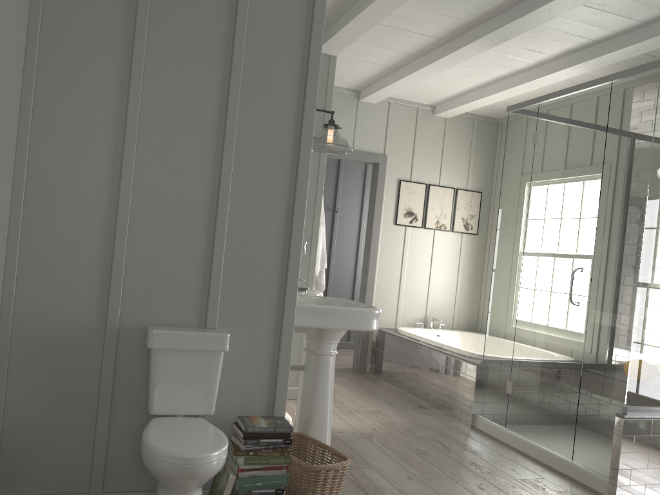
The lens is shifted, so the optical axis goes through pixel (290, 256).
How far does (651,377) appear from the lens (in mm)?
3092

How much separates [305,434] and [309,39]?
1.93m

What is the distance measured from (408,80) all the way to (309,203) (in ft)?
4.71

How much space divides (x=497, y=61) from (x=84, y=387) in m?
3.86

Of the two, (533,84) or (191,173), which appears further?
(533,84)

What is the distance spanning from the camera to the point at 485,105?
5.33 meters

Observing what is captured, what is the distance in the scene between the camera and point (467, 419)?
4.21 meters

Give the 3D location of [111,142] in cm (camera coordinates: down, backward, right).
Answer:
(-46, -227, -71)

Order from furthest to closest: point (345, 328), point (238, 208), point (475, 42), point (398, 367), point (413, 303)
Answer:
1. point (413, 303)
2. point (398, 367)
3. point (475, 42)
4. point (345, 328)
5. point (238, 208)

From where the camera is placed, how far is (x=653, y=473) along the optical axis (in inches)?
121

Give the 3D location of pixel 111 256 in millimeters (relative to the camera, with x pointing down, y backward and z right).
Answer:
(2, -2286, -715)

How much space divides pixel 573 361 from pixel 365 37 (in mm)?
2658

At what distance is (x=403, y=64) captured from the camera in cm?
475

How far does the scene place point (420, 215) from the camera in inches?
231

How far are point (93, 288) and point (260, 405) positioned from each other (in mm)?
868

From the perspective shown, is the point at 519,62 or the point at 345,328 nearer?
the point at 345,328

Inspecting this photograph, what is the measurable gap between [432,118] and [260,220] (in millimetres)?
3970

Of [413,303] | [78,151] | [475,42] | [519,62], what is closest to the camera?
[78,151]

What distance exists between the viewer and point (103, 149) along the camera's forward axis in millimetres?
2259

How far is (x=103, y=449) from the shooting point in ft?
7.53

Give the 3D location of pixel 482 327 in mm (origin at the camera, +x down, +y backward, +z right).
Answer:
(756, -6091, 2055)

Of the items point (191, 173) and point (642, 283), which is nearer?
point (191, 173)

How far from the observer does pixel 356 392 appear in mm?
4870
